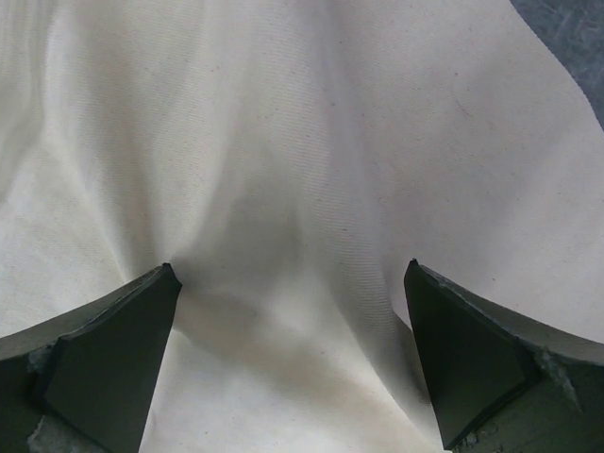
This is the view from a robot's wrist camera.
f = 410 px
Input: How far is the cloth at (280, 143) from the end of the gripper fingers? Tell me briefly.
Output: Looks like 1.9 in.
